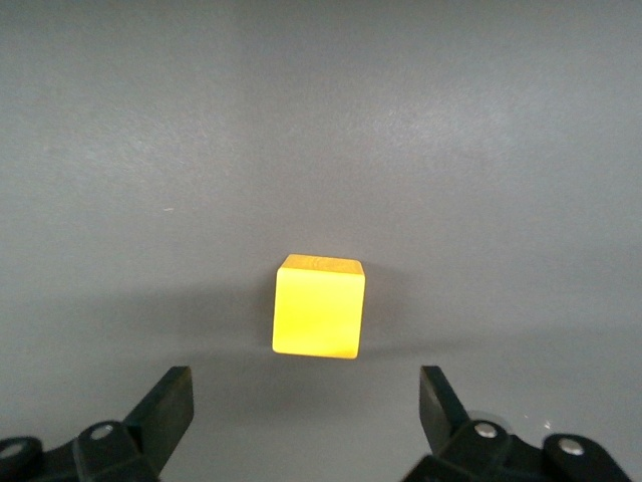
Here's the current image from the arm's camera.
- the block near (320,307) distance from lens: 21.6 centimeters
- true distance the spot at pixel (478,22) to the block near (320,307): 20.7 centimeters
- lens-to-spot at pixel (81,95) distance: 25.6 centimeters
